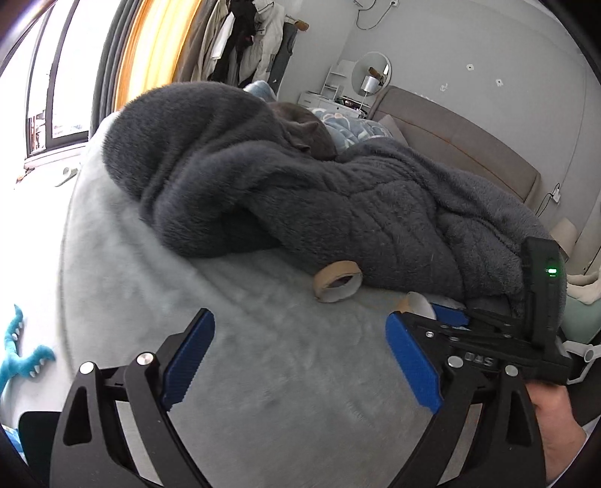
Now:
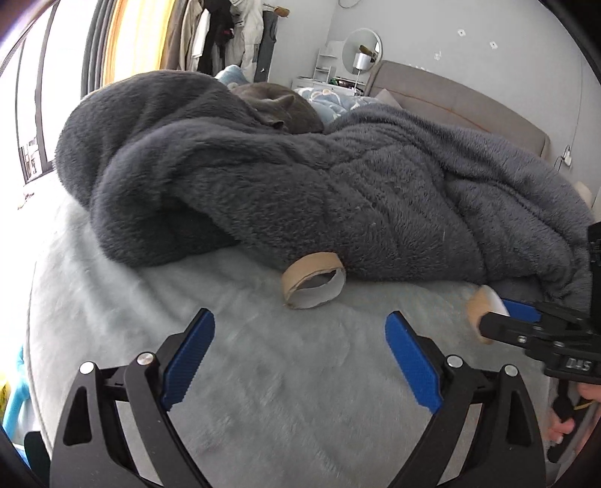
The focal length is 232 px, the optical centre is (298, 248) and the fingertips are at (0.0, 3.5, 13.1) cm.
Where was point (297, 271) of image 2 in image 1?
[329, 273]
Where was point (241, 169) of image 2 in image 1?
[301, 193]
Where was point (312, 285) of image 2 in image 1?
[334, 285]
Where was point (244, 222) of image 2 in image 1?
[298, 233]
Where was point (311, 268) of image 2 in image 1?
[339, 271]
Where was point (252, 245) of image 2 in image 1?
[295, 250]
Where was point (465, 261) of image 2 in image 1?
[447, 280]
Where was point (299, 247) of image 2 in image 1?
[331, 255]
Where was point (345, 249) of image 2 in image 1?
[361, 260]
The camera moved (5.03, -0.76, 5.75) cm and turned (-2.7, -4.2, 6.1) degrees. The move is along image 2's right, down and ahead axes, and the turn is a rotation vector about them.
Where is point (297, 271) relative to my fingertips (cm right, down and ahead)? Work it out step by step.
Same point in image 1: (329, 273)
Lens distortion: small
Without the rotation = (329, 273) rotated by (2.7, 4.2, -6.1) degrees = (348, 258)
Parallax in x = 348 − 297 = 51 px
Pixels from centre = 348 − 298 = 50 px
Depth = (focal length × move right − pixels from centre × move ahead) / parallax = (232 × 5.03 − 50 × 5.75) / 51 = (1166.96 − 287.5) / 51 = 879.46 / 51 = 17.2 cm
Right of the camera = (x − centre x) × depth / focal length = (297 − 298) × 17.2 / 232 = -0.1 cm
Down from the camera = (y − centre y) × depth / focal length = (271 − 248) × 17.2 / 232 = 1.7 cm
Offset = (right, down, depth) − fingertips = (-0.1, 1.7, 17.2) − (0.0, 3.5, 13.1) = (-0.1, -1.8, 4.1) cm
Is that point where the fingertips would close? no
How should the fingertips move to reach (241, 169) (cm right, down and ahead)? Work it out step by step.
Same point in image 1: (301, 193)
Lens distortion: small
Without the rotation = (301, 193) rotated by (2.7, 4.2, -6.1) degrees = (312, 180)
Parallax in x = 312 − 241 = 71 px
Pixels from centre = 312 − 298 = 14 px
Depth = (focal length × move right − pixels from centre × move ahead) / parallax = (232 × 5.03 − 14 × 5.75) / 71 = (1166.96 − 80.5) / 71 = 1086.46 / 71 = 15.3 cm
Right of the camera ≈ -4.1 cm
Down from the camera ≈ -5.6 cm
Offset = (right, down, depth) − fingertips = (-4.1, -5.6, 15.3) − (0.0, 3.5, 13.1) = (-4.1, -9.1, 2.2) cm
Is that point where the fingertips would close? no
